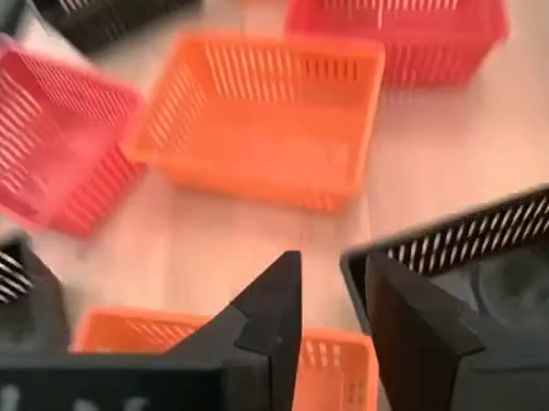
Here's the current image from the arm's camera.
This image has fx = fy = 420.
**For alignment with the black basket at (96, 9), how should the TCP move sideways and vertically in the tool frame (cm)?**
left 18.4cm, up 9.3cm

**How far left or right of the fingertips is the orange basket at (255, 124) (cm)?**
left 3.9cm

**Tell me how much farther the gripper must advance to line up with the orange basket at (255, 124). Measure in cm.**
21.8cm

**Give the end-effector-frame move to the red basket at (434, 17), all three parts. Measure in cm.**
right 10.8cm, up 8.5cm, forward 28.4cm

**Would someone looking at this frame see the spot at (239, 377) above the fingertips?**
no

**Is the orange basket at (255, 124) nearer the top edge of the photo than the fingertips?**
yes

